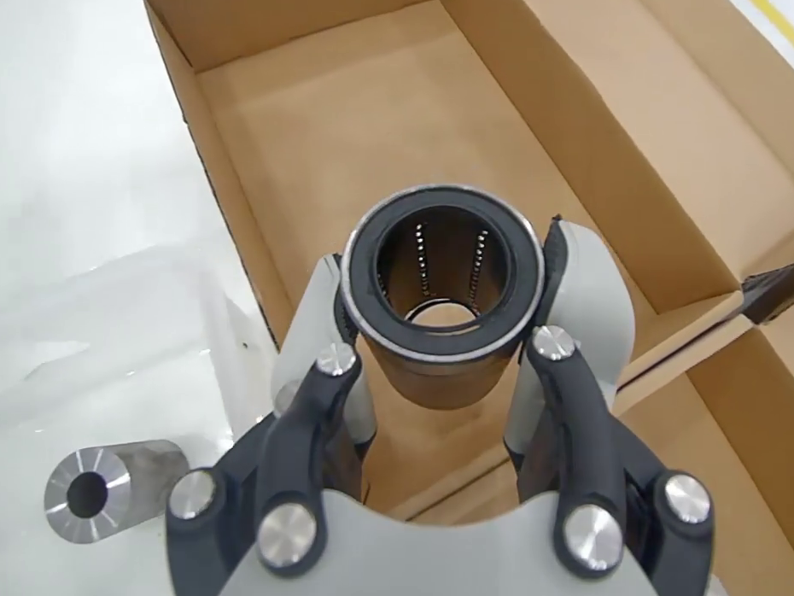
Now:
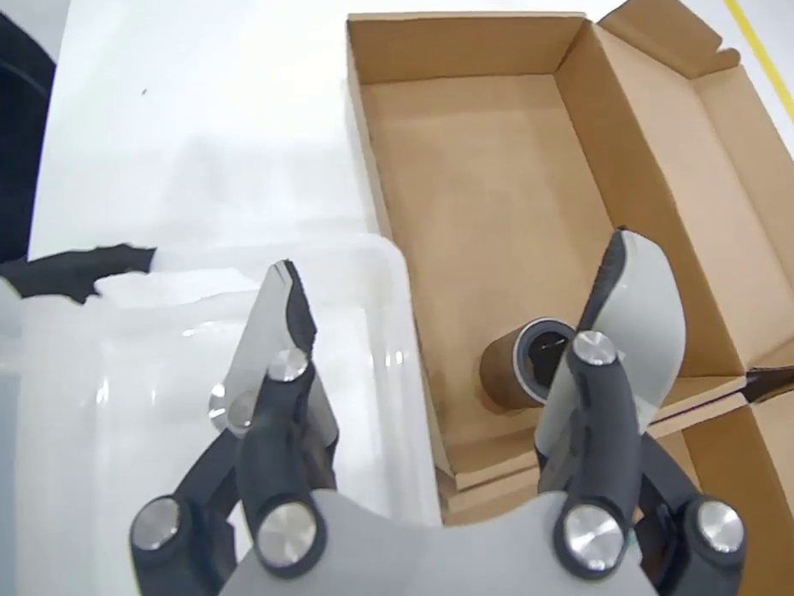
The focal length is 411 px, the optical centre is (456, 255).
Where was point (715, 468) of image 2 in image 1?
[735, 410]
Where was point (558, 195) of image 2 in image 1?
[471, 134]
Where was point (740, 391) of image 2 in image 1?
[741, 312]
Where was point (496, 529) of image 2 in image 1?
on the gripper
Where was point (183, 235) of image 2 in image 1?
[31, 299]
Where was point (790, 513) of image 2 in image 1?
out of view
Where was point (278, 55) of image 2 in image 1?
[110, 67]
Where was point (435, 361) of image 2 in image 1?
hidden
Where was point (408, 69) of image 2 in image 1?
[254, 37]
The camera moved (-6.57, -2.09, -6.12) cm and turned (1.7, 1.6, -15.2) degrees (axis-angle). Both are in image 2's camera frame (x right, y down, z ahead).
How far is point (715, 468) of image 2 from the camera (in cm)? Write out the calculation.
Match in image 1: (735, 410)
Lens distortion: too large to triangulate
Estimated depth ≈ 28.5 cm
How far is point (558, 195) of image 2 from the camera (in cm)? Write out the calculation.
Match in image 1: (471, 134)
Lens distortion: small
Without the rotation = (471, 134) rotated by (-1.7, -1.6, 15.2) degrees = (489, 154)
Disparity in x = 489 − 558 = -69 px
Pixels from centre = 489 − 456 = 33 px
Depth = (focal length × move right − pixels from centre × move ahead) ÷ disparity = (411 × (-6.57) − 33 × (-6.12)) ÷ (-69) = (-2700.27 − (-201.96)) ÷ (-69) = -2498.31 ÷ (-69) = 36.2 cm
